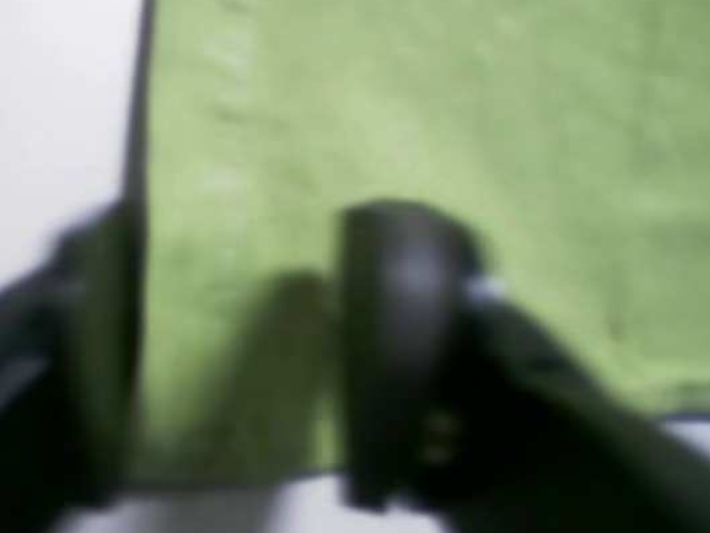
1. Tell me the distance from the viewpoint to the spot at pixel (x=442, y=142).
0.137 m
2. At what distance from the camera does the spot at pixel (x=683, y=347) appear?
0.162 m
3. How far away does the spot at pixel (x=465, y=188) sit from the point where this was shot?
0.140 m
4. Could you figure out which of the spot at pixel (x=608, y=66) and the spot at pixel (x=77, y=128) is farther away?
the spot at pixel (x=608, y=66)
